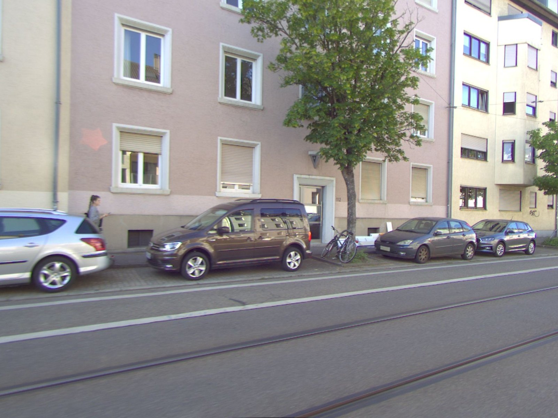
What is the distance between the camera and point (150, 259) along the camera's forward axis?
8.04 meters

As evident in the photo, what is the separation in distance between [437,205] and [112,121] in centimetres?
1564

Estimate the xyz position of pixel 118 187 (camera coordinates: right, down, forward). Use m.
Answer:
(-4.80, -0.63, 10.23)

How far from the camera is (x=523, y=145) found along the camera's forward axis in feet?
68.1

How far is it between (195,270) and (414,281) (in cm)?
495

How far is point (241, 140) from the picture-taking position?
12.4 metres

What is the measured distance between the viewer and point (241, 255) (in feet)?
27.4

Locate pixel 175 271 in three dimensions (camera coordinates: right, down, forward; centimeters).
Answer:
(-254, 146, 834)

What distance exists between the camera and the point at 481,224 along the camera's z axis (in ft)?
51.9

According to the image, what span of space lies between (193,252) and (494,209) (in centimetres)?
1973

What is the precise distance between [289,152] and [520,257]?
936 centimetres

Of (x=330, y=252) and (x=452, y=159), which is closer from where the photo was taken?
(x=330, y=252)

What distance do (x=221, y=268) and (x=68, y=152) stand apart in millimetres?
5405

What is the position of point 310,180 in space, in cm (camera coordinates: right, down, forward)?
(128, -113, 1399)

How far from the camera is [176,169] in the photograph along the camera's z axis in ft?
36.7

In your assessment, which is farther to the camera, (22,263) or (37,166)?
(37,166)

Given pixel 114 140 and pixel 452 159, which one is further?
pixel 452 159

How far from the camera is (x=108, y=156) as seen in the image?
10132 millimetres

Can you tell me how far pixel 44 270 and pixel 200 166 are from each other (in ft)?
19.9

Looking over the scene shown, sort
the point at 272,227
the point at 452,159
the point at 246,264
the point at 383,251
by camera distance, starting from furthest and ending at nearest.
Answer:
the point at 452,159
the point at 383,251
the point at 246,264
the point at 272,227

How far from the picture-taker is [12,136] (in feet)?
29.4

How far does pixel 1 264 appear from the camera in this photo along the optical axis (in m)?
5.90

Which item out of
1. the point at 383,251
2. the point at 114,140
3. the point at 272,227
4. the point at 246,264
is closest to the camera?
the point at 272,227
